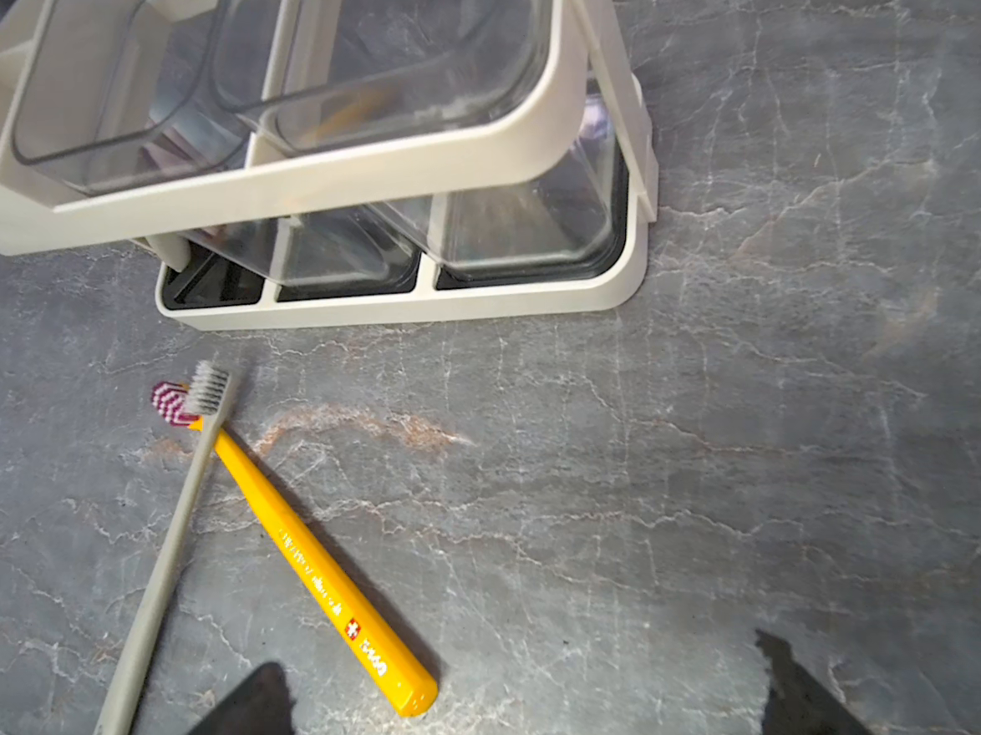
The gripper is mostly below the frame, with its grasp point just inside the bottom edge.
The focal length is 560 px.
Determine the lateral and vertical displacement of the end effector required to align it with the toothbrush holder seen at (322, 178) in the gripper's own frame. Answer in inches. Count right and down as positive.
-1.9, -2.7
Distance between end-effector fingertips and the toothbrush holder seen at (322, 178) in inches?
4.5
